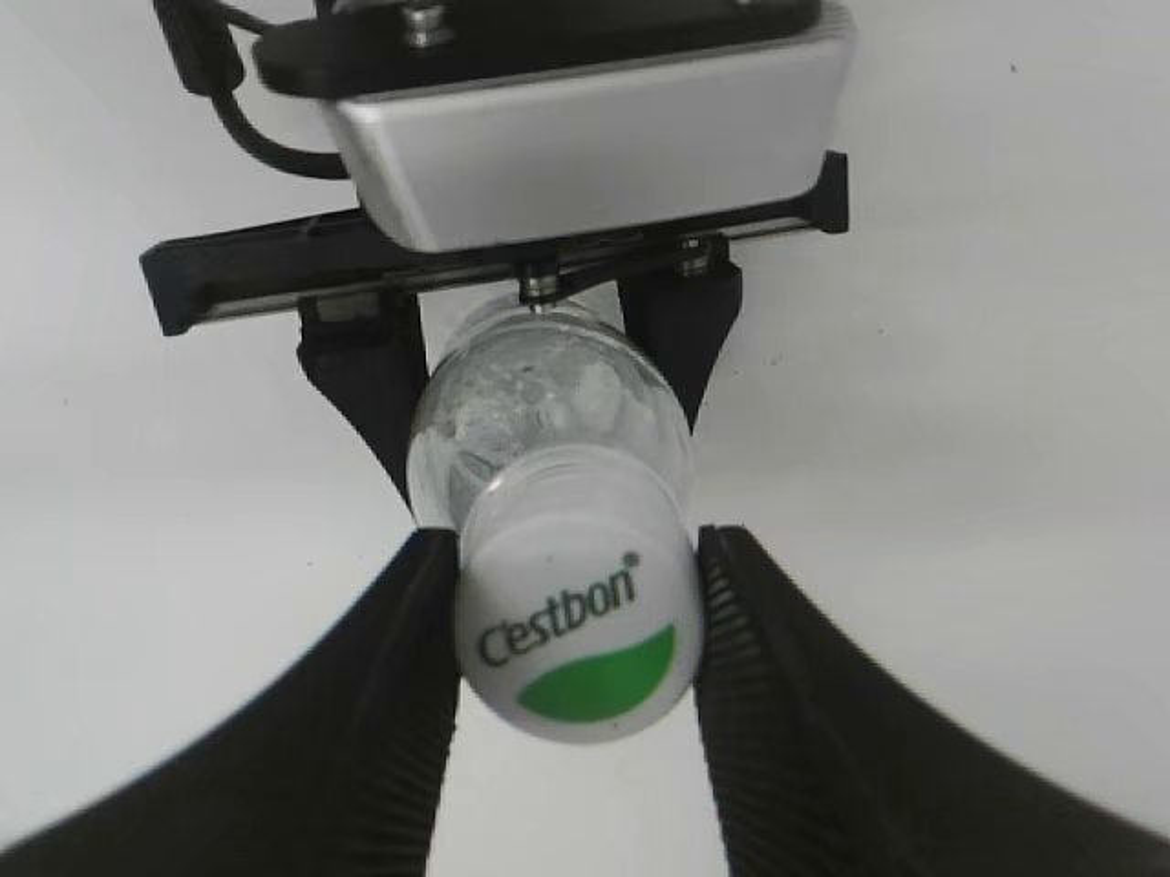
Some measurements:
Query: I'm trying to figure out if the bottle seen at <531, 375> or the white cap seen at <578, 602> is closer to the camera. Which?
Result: white cap
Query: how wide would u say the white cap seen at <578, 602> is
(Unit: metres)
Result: 0.027
